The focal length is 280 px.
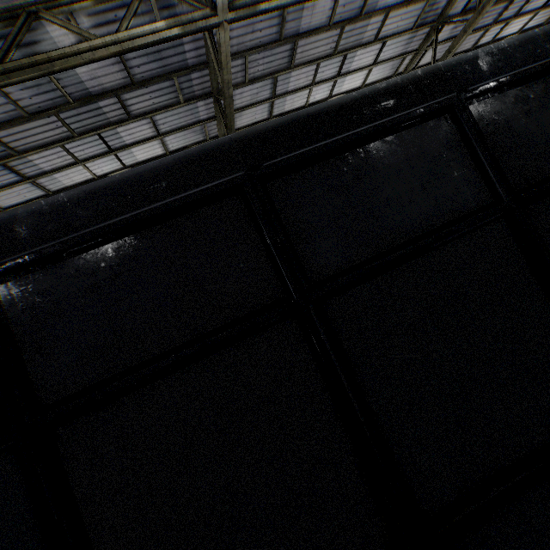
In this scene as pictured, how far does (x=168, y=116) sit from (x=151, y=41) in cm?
339

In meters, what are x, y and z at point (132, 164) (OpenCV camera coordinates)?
(-4.68, -3.64, 9.05)

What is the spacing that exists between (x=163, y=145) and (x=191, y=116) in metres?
1.33

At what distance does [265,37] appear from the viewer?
6.78m

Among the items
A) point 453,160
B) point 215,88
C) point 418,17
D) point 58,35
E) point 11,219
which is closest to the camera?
point 11,219

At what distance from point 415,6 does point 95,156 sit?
1019 cm

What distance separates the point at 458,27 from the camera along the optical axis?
9625 millimetres

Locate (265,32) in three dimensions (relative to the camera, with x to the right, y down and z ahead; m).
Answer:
(-0.22, -5.88, 6.66)

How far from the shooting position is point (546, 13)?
11.1m

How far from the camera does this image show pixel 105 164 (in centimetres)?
852

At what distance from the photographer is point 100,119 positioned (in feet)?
22.9

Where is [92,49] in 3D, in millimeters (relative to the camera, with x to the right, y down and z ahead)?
(-2934, -3624, 4418)

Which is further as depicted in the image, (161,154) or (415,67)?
(415,67)

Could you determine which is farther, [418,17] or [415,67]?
[415,67]

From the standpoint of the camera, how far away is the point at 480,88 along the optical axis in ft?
8.05

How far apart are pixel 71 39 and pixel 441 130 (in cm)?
668

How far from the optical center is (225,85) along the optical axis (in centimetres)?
614

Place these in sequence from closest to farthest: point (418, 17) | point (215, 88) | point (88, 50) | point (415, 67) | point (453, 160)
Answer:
point (453, 160) → point (88, 50) → point (215, 88) → point (418, 17) → point (415, 67)

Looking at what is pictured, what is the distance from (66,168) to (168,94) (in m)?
3.68

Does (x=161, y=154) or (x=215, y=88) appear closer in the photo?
(x=215, y=88)

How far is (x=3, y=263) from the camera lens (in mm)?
1850

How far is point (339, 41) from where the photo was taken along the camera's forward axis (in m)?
7.82

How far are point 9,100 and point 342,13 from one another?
7949mm
